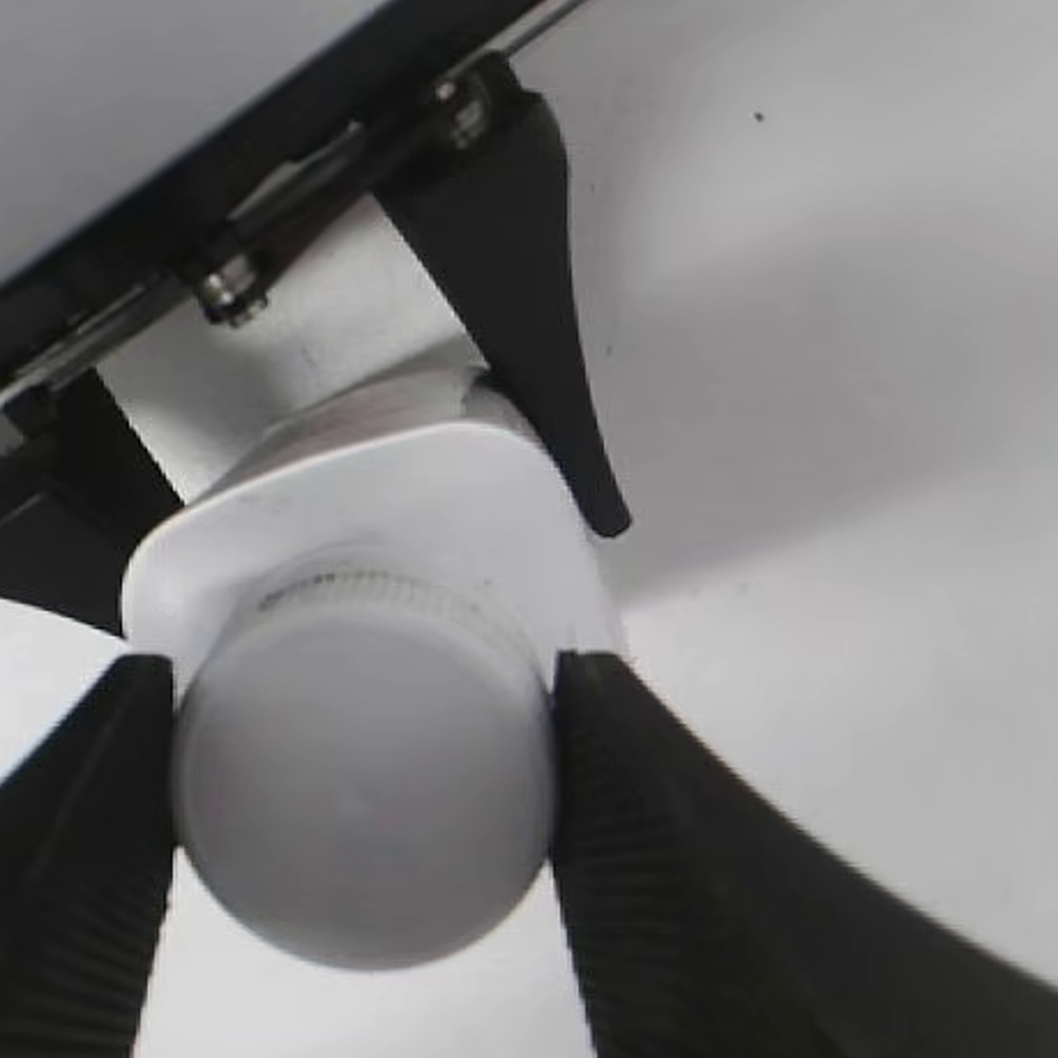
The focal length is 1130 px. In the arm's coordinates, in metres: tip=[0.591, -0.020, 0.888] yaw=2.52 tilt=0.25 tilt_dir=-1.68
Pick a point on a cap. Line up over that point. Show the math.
Cap: pixel (363, 803)
Where the gripper would land: (367, 741)
Error right in the image ≈ 0.002 m
Error up in the image ≈ 0.004 m
Image right, in the arm's axes = (cos(yaw), sin(yaw)) = (cos(2.52), sin(2.52)) = (-0.813, 0.582)
Image up, in the arm's axes = (-sin(yaw), cos(yaw)) = (-0.582, -0.813)
Move = error right × image right + error up × image up = 0.002 × (-0.813, 0.582) + 0.004 × (-0.582, -0.813) = (-0.004, -0.002) m
New position = tip + move = (0.591, -0.020) + (-0.004, -0.002) = (0.587, -0.022) m
Distance to move = √((-0.004)² + (-0.002)²) = 0.004 m
Lined up before moving (within 0.02 m)? 0.004 < 0.02, so yes
